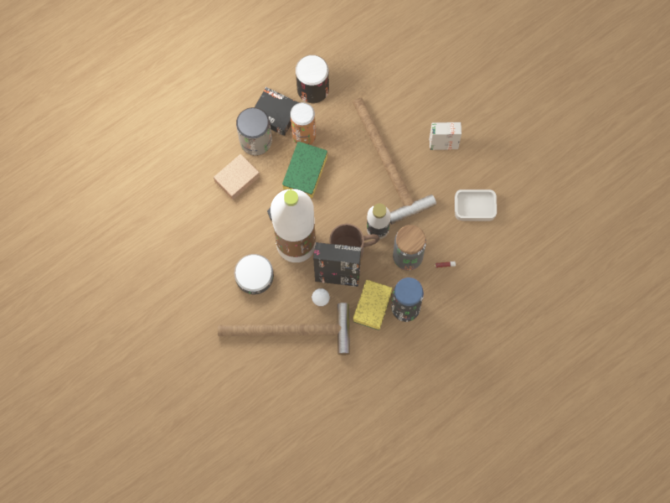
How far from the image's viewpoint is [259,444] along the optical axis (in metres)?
2.717

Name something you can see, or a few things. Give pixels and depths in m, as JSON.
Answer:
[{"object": "sponge", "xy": [305, 168], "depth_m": 2.865}]

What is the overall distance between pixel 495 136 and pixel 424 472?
781 millimetres

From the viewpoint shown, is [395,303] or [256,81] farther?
[256,81]

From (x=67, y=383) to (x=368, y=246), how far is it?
716mm

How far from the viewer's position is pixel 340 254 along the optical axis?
265.4cm

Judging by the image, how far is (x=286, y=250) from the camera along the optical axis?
108.73 inches

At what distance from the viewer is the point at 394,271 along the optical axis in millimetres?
2828

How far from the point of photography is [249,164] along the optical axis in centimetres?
287.3

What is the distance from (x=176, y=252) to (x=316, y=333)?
36.5 cm

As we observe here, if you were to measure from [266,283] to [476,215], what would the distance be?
495 mm

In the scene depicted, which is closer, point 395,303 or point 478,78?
point 395,303

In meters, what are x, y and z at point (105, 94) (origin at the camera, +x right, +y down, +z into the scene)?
(-0.529, -0.362, 2.957)

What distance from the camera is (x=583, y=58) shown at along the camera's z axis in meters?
2.977

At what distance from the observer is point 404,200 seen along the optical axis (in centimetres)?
285.2

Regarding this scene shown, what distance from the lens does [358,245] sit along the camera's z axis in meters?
2.842

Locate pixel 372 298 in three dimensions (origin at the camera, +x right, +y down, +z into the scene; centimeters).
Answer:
(8.1, 10.1, 278.0)
